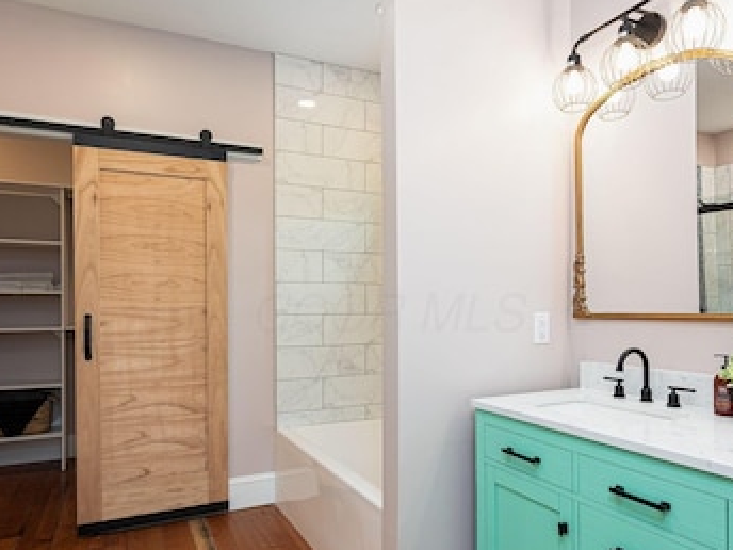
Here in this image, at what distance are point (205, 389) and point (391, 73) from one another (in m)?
2.04

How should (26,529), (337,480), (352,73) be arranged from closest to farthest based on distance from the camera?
(337,480)
(26,529)
(352,73)

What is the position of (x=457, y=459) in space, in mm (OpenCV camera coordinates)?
(329, 665, 1877)

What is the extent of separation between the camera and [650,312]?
6.11 ft

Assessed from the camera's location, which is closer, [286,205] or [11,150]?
[286,205]

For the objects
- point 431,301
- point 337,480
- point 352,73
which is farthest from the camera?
point 352,73

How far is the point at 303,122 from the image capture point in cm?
347

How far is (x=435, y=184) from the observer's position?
1.90 m

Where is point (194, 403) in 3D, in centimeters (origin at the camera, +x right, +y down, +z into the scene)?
(-95, 74, 304)

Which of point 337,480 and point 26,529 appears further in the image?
point 26,529

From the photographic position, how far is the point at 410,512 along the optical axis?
1.79m

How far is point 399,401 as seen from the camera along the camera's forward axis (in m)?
1.80

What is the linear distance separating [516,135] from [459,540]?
1.52m

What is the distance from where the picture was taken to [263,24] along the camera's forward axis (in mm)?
3102

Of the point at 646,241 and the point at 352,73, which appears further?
the point at 352,73

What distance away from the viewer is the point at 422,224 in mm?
1877

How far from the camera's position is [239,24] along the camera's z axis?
3.10 m

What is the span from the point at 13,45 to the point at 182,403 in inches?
79.3

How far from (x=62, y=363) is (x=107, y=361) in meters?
1.37

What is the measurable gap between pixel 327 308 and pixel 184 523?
147 centimetres

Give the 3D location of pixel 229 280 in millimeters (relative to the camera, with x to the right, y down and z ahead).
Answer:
(-795, 45, 3213)

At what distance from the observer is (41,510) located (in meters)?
3.11

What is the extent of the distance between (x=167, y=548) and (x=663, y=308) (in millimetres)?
2468
